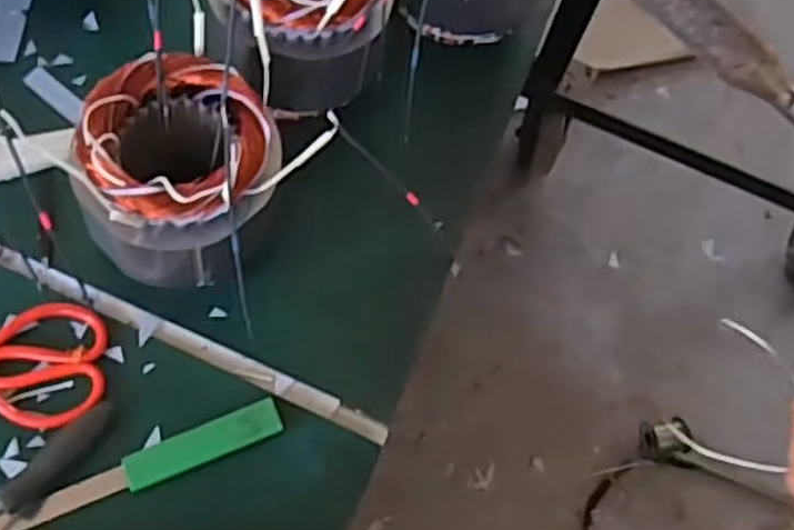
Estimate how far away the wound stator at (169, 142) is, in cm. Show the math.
Endpoints: (174, 52), (174, 288)
Physical size ≈ 18.0 cm
Size in the image = 288 − 52 = 236 px
Focal length ≈ 840 px
Distance from the camera = focal length × physical size / size in the image = 840 × 18.0 / 236 = 64.1 cm
